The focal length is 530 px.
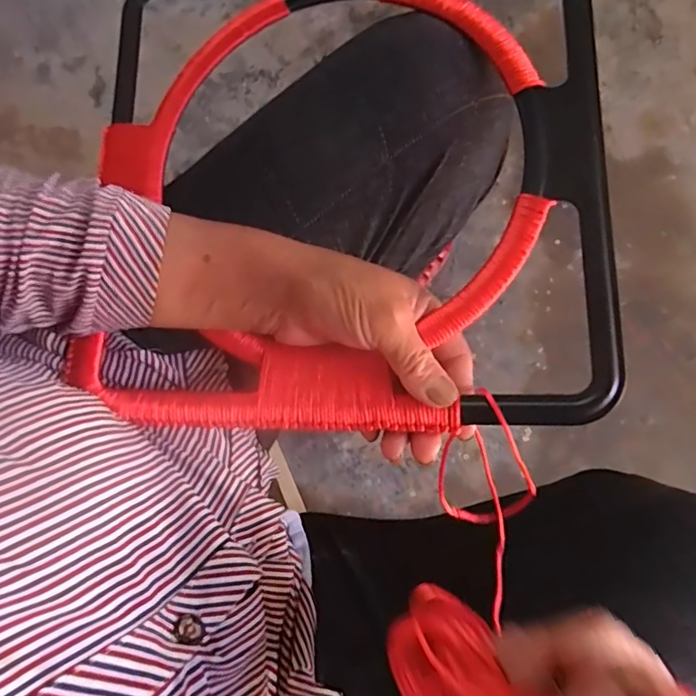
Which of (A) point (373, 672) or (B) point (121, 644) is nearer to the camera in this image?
(B) point (121, 644)

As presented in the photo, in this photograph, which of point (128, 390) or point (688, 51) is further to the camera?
point (688, 51)

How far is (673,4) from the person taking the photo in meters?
0.79

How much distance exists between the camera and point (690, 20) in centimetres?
79.3

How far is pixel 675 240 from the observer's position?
0.74 metres

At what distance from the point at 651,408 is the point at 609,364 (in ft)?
1.73

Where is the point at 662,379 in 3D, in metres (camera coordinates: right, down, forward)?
(0.433, 0.041, 0.736)

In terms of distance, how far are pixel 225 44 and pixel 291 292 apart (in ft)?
0.67

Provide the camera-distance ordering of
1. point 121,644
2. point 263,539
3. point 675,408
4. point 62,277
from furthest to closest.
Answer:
1. point 675,408
2. point 263,539
3. point 62,277
4. point 121,644

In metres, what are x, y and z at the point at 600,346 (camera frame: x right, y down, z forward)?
(0.138, -0.001, 0.290)

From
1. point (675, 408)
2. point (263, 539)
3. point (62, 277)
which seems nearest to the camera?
point (62, 277)

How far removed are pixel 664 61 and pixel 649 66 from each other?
0.079 ft

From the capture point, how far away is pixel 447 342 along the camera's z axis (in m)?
0.31

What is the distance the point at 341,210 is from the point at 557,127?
5.49 inches

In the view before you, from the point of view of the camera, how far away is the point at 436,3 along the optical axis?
32.7 cm

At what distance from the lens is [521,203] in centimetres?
30.6

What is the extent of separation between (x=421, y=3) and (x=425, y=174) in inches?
4.47

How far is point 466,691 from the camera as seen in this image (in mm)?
250

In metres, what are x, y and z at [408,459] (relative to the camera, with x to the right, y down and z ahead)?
(0.081, 0.148, 0.724)

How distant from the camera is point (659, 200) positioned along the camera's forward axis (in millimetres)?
752

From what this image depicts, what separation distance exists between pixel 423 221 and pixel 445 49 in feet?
0.36

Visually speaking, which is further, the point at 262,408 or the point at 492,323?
the point at 492,323

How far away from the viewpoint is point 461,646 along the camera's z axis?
0.850 feet
